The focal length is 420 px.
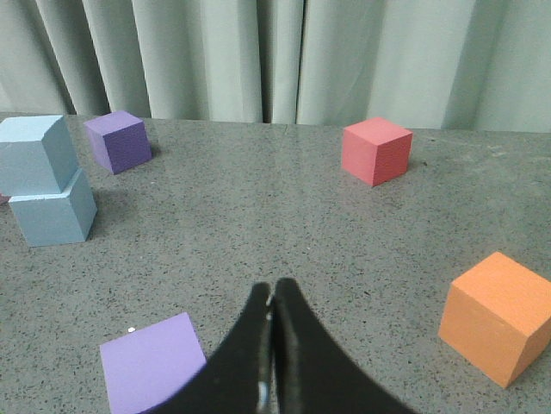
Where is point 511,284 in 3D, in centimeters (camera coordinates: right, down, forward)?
(17.6, 6.4, 31.5)

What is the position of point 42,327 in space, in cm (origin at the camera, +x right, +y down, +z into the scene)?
(-20.1, 11.4, 37.4)

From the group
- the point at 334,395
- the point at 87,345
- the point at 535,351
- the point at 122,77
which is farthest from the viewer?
the point at 122,77

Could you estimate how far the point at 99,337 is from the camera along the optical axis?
1.190 feet

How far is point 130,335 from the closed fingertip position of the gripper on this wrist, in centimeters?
20.9

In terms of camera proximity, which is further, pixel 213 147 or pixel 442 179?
pixel 213 147

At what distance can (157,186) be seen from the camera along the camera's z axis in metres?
0.55

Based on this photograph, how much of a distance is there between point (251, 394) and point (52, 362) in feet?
1.13

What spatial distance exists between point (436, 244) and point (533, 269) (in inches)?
3.51

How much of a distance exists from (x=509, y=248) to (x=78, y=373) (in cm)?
41.6

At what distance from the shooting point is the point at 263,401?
0.06 meters

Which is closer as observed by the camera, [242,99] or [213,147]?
[213,147]

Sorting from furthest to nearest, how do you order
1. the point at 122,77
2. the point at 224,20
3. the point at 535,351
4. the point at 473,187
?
the point at 122,77, the point at 224,20, the point at 473,187, the point at 535,351

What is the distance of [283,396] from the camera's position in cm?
9.9

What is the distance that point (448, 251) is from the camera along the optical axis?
0.44 meters

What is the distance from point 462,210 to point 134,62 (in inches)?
22.50

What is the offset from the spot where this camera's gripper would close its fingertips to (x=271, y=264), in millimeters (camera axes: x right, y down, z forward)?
(-4, 36, 312)

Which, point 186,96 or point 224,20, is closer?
point 224,20

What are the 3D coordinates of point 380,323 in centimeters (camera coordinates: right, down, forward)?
(9.3, 10.8, 36.5)

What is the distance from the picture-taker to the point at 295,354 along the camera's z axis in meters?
0.08

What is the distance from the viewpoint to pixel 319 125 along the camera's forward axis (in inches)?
27.15

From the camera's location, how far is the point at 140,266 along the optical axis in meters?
0.43

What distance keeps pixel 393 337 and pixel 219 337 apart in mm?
145

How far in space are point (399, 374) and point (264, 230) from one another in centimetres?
20.5

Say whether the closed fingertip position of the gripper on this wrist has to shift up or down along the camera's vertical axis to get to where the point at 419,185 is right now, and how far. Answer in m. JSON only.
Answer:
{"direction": "up", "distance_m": 0.047}

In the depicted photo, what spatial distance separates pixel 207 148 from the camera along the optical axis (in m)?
0.64

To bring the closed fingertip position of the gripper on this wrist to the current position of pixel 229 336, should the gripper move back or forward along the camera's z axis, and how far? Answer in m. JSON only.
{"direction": "back", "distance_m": 0.033}
